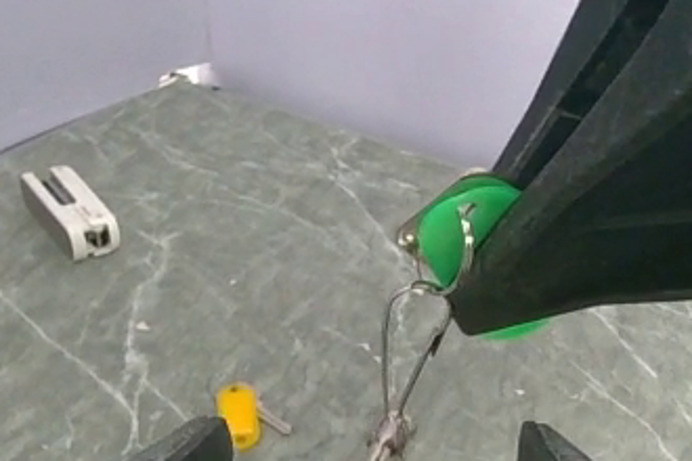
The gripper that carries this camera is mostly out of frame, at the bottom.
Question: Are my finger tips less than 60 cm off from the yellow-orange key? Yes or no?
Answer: Yes.

